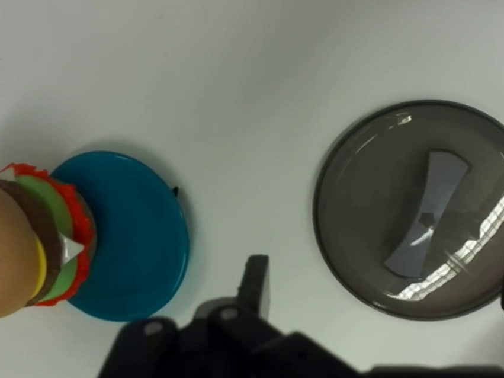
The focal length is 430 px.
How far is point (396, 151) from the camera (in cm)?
22.4
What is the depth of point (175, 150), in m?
0.245
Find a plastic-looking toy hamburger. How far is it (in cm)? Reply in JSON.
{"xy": [7, 240], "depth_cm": 19.5}
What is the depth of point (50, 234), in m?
0.214
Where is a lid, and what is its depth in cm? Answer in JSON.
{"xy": [429, 199], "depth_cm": 22.1}
